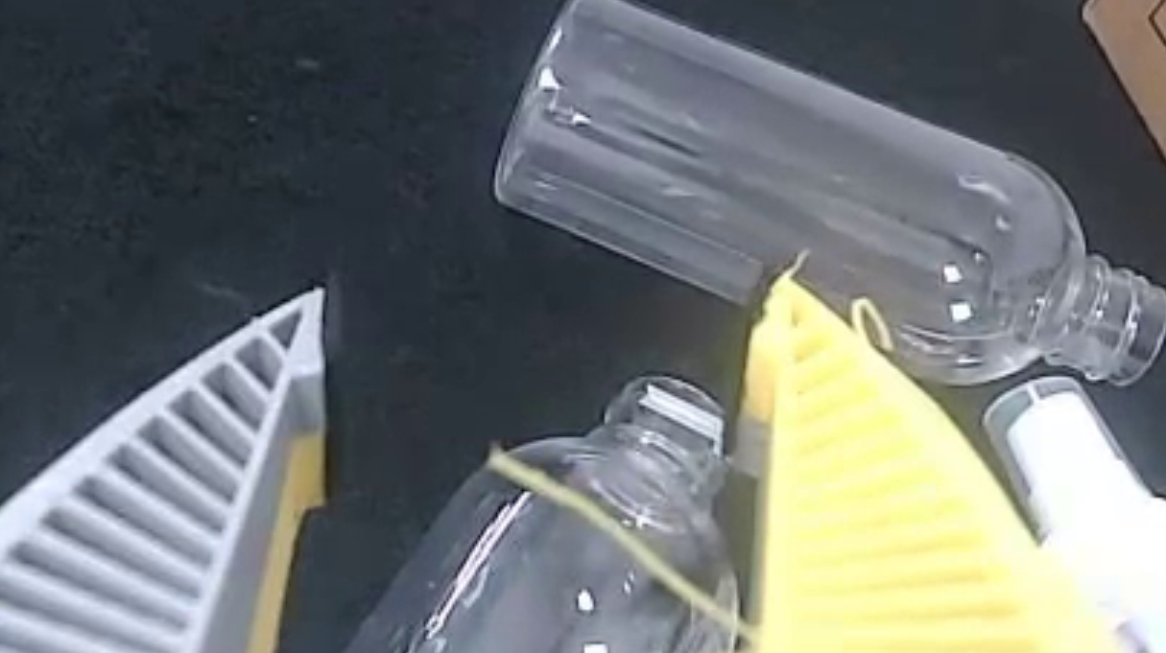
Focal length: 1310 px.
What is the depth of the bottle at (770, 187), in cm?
22.2
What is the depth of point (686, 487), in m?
0.18
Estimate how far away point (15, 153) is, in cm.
24.3
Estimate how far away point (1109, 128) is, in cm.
30.1
